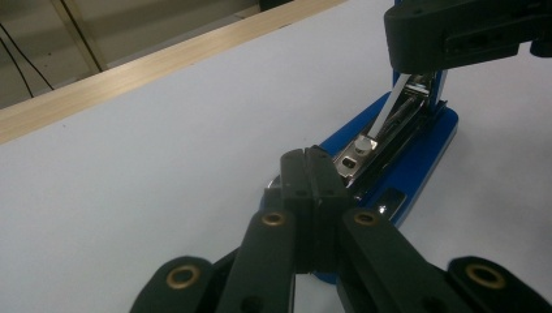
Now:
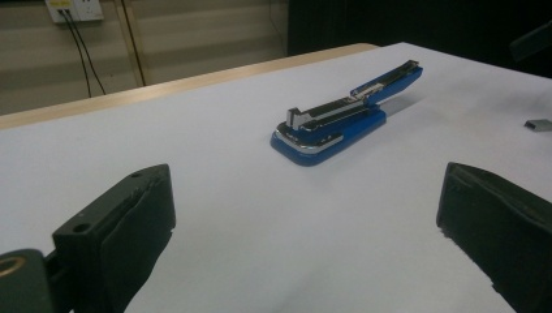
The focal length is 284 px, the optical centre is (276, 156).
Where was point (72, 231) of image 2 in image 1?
on the gripper
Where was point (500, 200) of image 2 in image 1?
on the gripper
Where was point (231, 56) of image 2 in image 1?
[192, 11]
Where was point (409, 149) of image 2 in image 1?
[526, 193]
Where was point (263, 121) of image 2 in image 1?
[240, 159]
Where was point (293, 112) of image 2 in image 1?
[304, 179]
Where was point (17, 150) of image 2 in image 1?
out of view
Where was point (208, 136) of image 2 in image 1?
[137, 215]
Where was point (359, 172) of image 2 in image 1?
hidden
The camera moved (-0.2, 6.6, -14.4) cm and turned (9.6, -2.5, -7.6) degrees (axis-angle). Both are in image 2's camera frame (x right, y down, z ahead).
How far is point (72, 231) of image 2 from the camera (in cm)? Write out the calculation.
Match in image 1: it moves with the camera, so can't triangulate
Estimated depth ≈ 5.7 cm
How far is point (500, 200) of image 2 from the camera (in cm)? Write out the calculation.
Match in image 1: it moves with the camera, so can't triangulate
Estimated depth ≈ 6.9 cm
